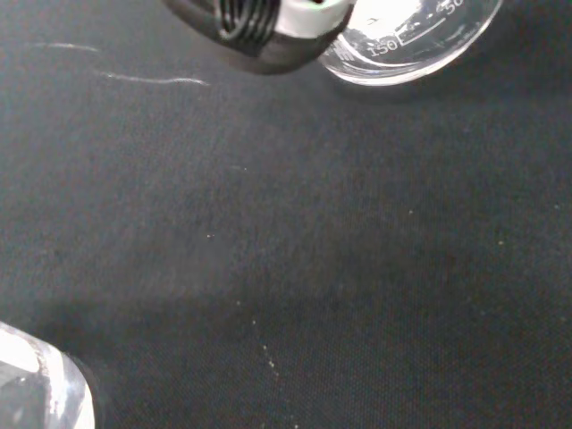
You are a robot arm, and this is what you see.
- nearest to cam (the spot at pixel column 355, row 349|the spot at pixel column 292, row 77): spot at pixel column 355, row 349
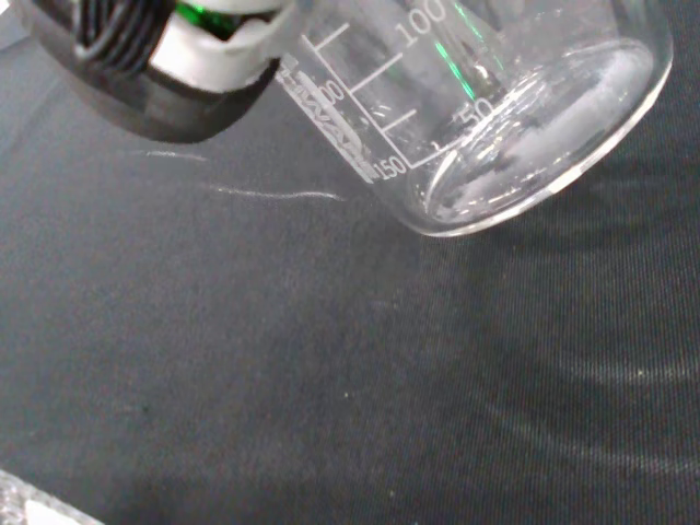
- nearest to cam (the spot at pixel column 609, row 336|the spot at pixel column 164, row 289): spot at pixel column 609, row 336
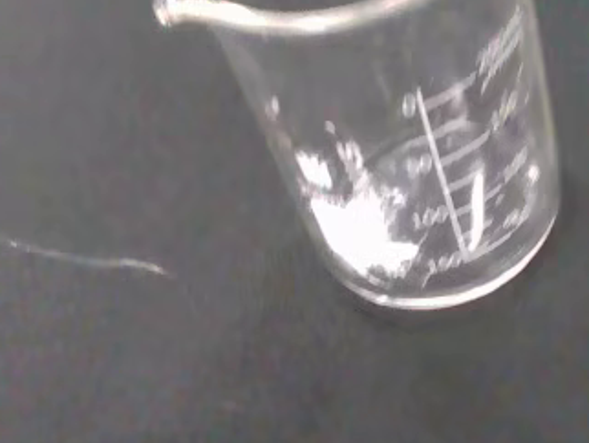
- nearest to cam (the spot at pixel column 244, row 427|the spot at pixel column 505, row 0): spot at pixel column 505, row 0
